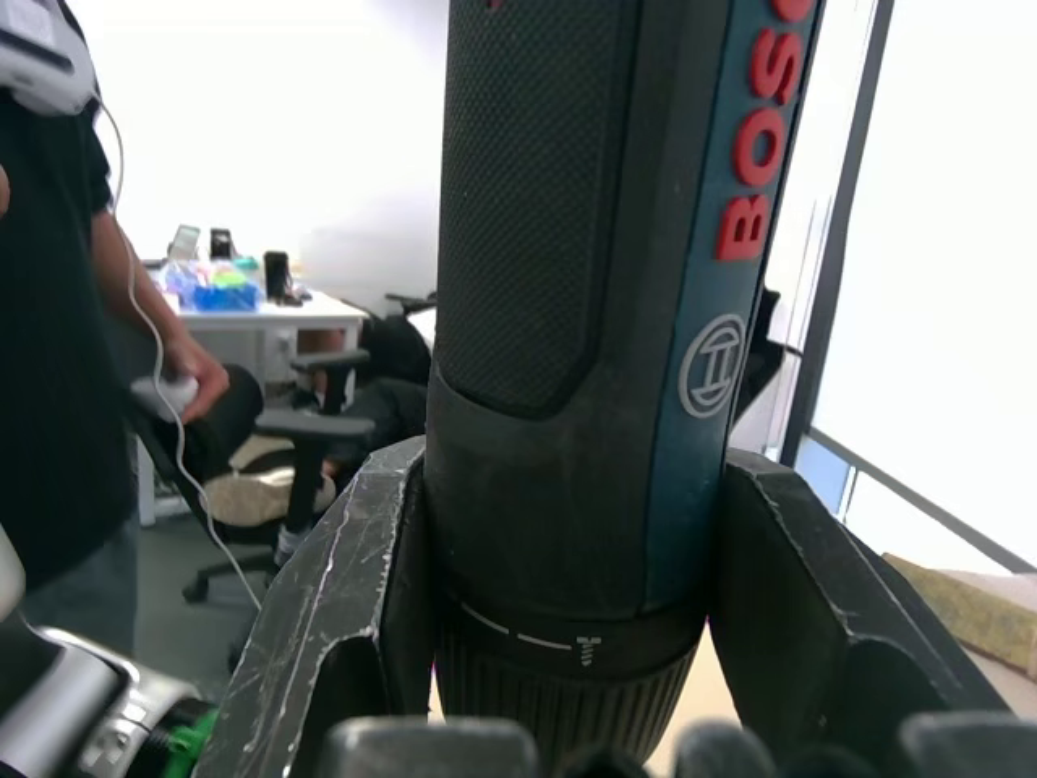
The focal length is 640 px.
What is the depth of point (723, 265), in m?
0.061
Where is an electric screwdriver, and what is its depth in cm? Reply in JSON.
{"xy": [618, 136], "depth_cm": 5.5}
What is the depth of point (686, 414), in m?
0.064
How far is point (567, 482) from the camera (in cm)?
6.5
